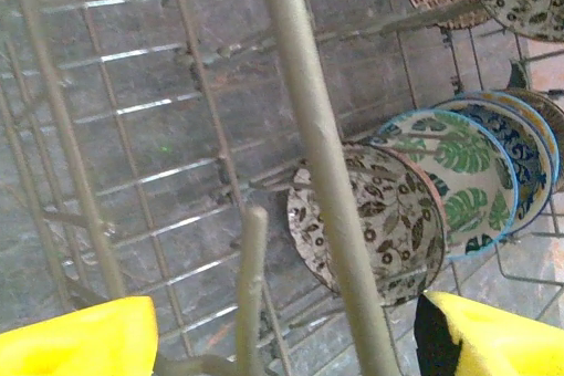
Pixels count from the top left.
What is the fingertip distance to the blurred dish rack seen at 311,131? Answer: Something like 2.2 in.
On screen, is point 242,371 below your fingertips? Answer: Yes.
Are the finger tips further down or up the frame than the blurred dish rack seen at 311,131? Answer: In the frame, the finger tips appear further down.
